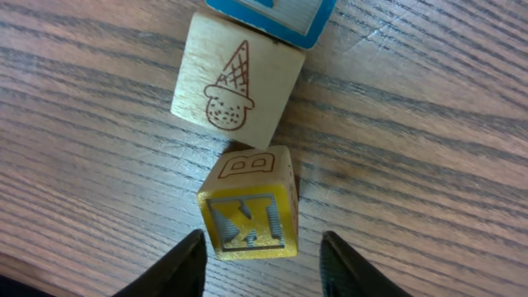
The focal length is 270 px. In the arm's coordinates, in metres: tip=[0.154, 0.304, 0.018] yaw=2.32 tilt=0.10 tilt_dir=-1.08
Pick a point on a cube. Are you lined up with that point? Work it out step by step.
Cube: at (248, 200)
Going straight down, the gripper lands at: (261, 245)
Error right in the picture ≈ -0.004 m
Error up in the picture ≈ 0.020 m
Picture right, in the arm's axes = (cos(yaw), sin(yaw)) = (cos(2.32), sin(2.32)) = (-0.681, 0.732)
Picture up, in the arm's axes = (-sin(yaw), cos(yaw)) = (-0.732, -0.681)
Move = error right · picture right + error up · picture up = -0.004 · (-0.681, 0.732) + 0.020 · (-0.732, -0.681) = (-0.012, -0.017) m
Target = tip + move = (0.154, 0.304) + (-0.012, -0.017) = (0.142, 0.287) m
Distance to move = √((-0.012)² + (-0.017)²) = 0.021 m
Lined up (within 0.02 m)? 0.021 ≥ 0.02, so no
